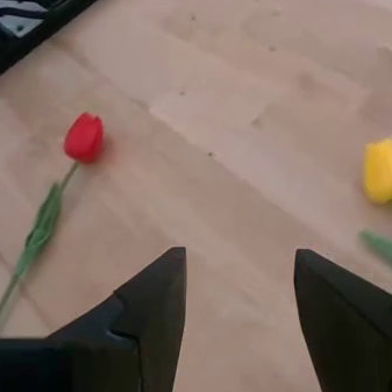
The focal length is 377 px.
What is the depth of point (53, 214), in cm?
33.3
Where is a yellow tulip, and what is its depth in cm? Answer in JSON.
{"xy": [387, 169], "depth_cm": 25.8}
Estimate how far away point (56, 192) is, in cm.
34.4
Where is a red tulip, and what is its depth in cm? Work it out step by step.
Pixel: (83, 136)
Edges: (75, 159), (97, 116)
Apparent size = sqrt((97 - 75)**2 + (159 - 116)**2) = 48 px
Physical size ~ 4.6 cm
Depth = focal length * physical size / apparent size = 377 * 4.6 / 48 = 36.1 cm
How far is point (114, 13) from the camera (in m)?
0.474
